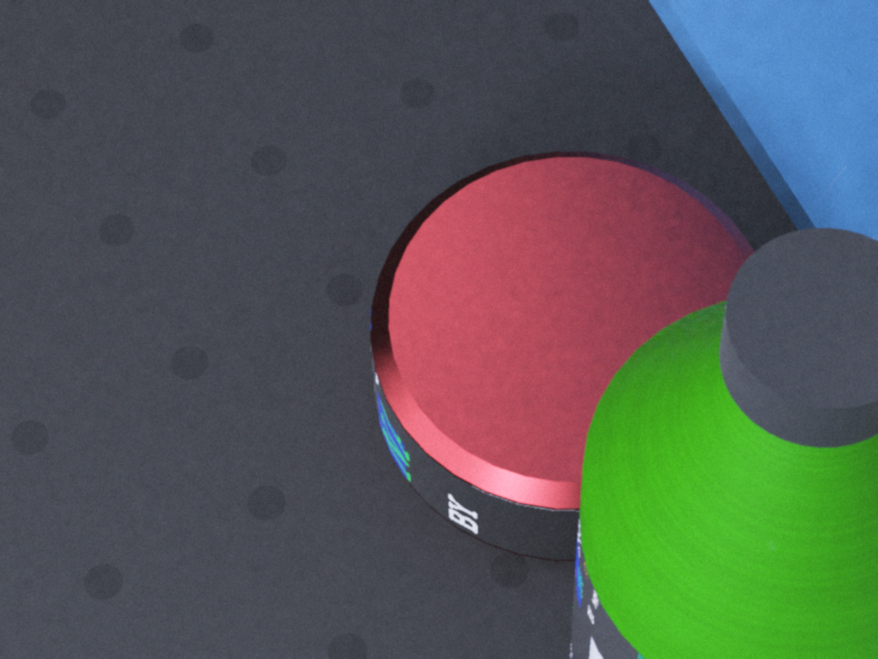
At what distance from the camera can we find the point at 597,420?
1.466 feet

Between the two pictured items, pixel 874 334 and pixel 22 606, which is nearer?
pixel 874 334

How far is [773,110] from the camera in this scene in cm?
61.5

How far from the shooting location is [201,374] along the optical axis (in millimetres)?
598

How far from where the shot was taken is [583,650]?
19.11 inches

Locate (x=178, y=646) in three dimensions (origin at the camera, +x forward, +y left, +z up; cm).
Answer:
(56.8, 5.5, -6.7)

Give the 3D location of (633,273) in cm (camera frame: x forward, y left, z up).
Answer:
(56.8, -4.1, 1.2)

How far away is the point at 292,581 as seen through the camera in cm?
57.4

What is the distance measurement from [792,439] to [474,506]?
168mm

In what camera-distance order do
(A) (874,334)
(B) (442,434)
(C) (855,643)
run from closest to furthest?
(A) (874,334) < (C) (855,643) < (B) (442,434)

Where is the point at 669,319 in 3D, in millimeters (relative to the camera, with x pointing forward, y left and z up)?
(562, -48, 2)

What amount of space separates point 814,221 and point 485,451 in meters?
0.103

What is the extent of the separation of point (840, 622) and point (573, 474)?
13.0 centimetres

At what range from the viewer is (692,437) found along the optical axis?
16.46 inches

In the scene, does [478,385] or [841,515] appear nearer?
[841,515]

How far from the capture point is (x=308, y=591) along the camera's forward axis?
1.880 feet

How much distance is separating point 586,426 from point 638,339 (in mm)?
23

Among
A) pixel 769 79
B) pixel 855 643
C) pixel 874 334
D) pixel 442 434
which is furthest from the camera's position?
pixel 769 79

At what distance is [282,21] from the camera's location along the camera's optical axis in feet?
2.105

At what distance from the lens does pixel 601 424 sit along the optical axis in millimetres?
445

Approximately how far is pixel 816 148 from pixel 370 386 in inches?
4.50

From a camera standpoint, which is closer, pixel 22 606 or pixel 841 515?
pixel 841 515

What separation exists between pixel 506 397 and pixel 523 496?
0.070ft
